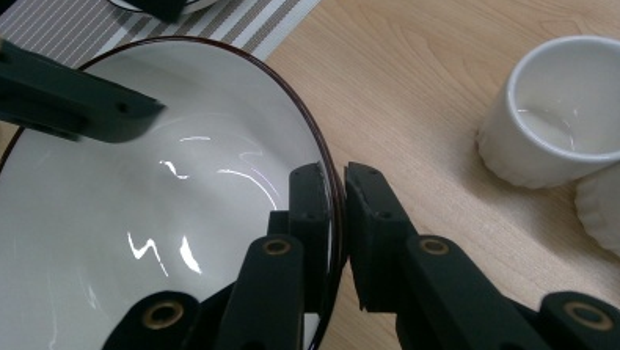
depth difference (pixel (x=300, y=74) farther than pixel (x=470, y=170)) - 1.7 inches
depth difference (pixel (x=413, y=93) farther than pixel (x=382, y=300)) - 6.6 inches
depth difference (pixel (x=553, y=228) farther than pixel (x=148, y=273)) - 2.7 inches
Distance (pixel (x=553, y=228), pixel (x=148, y=273)) - 8.7 inches
